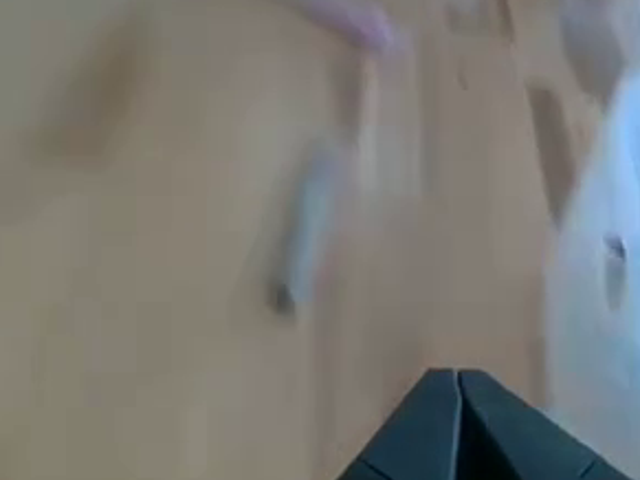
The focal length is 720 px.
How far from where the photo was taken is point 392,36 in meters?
0.386

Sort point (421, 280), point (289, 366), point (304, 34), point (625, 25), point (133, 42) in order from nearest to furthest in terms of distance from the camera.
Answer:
point (289, 366) < point (421, 280) < point (133, 42) < point (304, 34) < point (625, 25)

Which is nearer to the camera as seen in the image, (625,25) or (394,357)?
(394,357)

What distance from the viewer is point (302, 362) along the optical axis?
0.230 m

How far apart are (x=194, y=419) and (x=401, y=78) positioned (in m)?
0.215

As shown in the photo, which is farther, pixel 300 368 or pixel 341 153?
pixel 341 153

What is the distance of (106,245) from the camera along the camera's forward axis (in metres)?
0.251

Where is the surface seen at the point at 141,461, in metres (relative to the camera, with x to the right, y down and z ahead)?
(-0.048, 0.061, 0.199)

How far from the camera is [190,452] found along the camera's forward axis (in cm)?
20.2

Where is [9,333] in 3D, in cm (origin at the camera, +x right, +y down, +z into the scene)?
(-9.1, 2.8, 22.0)

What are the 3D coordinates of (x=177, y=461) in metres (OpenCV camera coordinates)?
(-0.039, 0.062, 0.200)

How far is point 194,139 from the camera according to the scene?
0.298 meters

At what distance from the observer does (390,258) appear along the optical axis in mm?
270

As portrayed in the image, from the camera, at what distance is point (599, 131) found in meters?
0.361

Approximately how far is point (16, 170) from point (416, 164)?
0.517 ft

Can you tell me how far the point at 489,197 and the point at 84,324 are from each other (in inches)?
6.79

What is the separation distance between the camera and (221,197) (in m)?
0.277

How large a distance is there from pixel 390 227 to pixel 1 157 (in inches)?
5.71

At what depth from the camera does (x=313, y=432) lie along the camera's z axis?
0.698ft

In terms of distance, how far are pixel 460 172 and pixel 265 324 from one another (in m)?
0.125

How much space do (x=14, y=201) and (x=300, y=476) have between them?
0.139 metres

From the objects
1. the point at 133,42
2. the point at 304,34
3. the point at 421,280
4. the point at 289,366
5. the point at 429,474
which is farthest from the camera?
the point at 304,34

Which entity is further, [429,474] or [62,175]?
[62,175]
